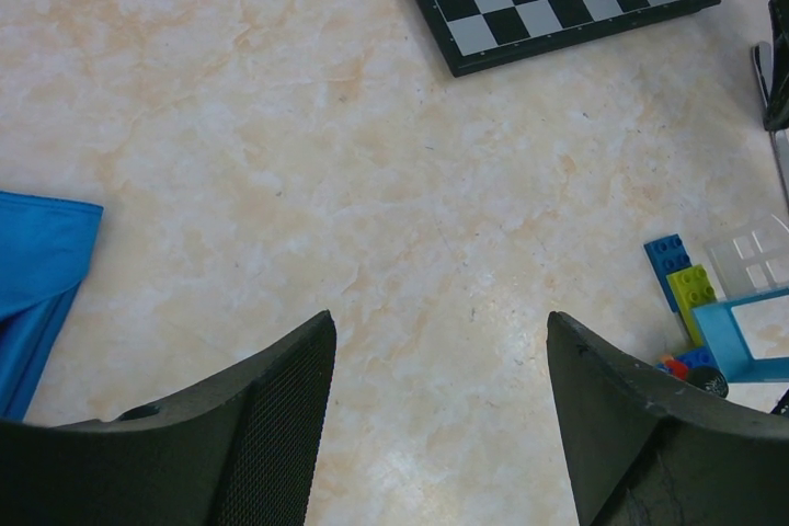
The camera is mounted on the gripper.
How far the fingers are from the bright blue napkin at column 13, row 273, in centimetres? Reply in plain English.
The bright blue napkin at column 13, row 273 sits 31.1 cm from the gripper's fingertips.
